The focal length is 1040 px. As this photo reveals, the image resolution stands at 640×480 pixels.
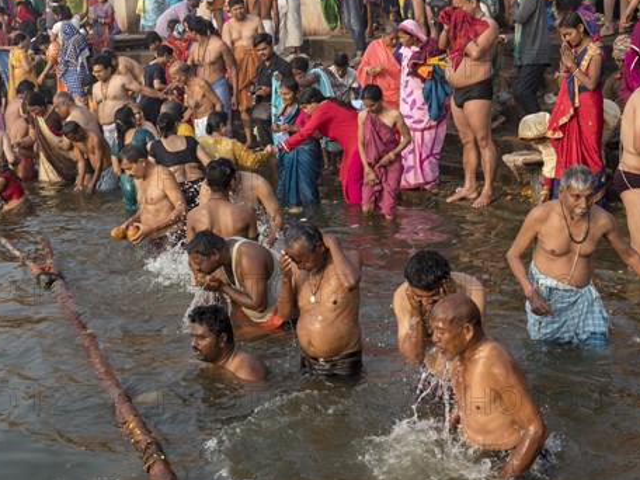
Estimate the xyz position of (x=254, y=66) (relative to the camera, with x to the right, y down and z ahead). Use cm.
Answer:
(-81, -215, 1291)

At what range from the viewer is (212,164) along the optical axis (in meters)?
7.43

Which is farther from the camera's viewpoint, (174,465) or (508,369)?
(174,465)

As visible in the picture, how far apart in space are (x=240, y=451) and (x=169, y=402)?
0.91m

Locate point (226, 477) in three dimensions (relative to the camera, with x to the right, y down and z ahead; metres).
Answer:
(-0.49, 1.25, 5.51)

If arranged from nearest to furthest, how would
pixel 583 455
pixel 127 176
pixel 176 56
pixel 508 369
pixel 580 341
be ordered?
pixel 508 369, pixel 583 455, pixel 580 341, pixel 127 176, pixel 176 56

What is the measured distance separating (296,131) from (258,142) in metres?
2.32

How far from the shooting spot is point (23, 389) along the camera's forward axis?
698cm

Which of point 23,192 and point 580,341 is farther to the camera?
point 23,192

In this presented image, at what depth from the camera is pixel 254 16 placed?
13.4 meters

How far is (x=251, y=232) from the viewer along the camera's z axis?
7518 millimetres

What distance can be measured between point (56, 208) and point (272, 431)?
278 inches

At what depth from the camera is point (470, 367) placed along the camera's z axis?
4.67 m

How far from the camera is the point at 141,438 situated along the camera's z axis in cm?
578

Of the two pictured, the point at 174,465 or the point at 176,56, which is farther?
the point at 176,56

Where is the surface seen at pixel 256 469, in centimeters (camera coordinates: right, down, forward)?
(-34, 122, 558)

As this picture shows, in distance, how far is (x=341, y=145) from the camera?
420 inches

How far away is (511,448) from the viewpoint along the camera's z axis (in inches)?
189

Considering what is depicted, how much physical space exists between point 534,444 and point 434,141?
21.0 ft

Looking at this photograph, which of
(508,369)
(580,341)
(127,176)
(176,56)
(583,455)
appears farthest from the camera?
(176,56)

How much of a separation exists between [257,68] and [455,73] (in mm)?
3450

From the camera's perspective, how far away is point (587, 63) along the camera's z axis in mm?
8189

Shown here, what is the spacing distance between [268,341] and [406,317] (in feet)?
6.85
